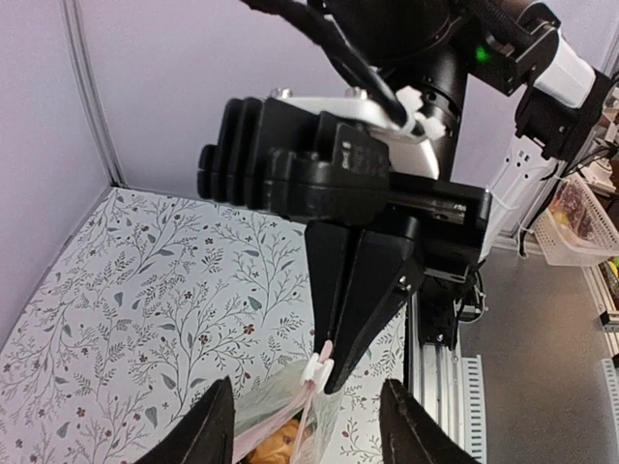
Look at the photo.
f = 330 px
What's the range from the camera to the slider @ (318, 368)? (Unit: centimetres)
12.8 cm.
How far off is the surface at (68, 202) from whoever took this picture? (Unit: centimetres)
60.8 cm.
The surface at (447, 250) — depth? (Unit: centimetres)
14.2 cm.
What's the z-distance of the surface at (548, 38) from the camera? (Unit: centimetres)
13.5 cm.
